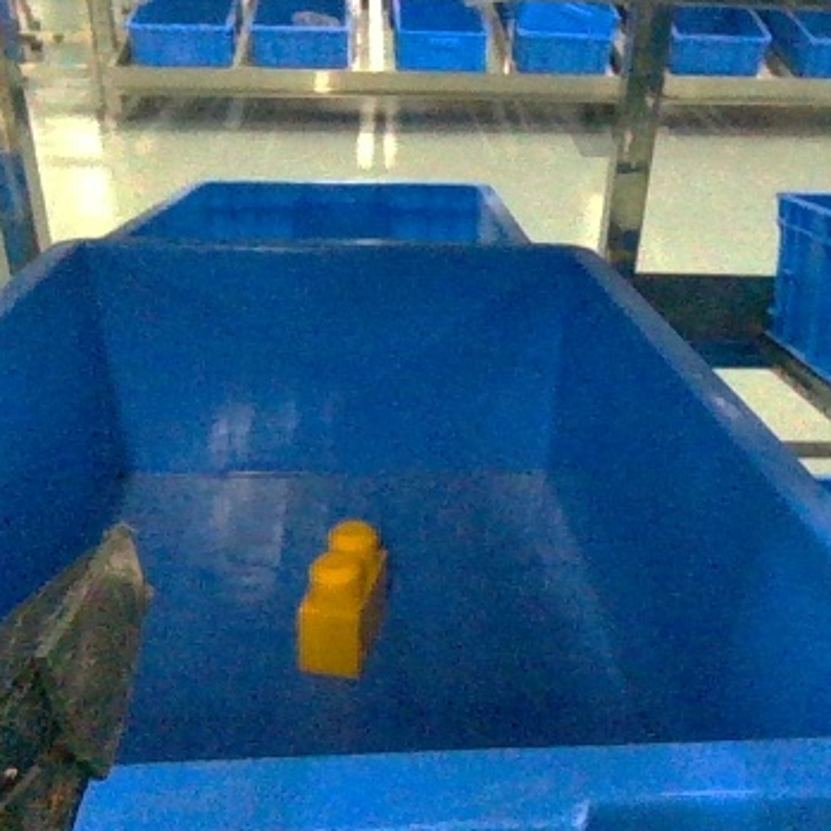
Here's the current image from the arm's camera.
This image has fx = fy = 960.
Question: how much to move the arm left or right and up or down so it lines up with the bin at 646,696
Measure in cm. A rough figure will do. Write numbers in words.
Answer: Nine centimetres to the right and thirty-one centimetres down

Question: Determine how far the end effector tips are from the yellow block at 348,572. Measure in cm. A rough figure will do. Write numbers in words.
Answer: Thirty-nine centimetres

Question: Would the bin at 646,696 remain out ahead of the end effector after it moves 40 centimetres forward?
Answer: Nope

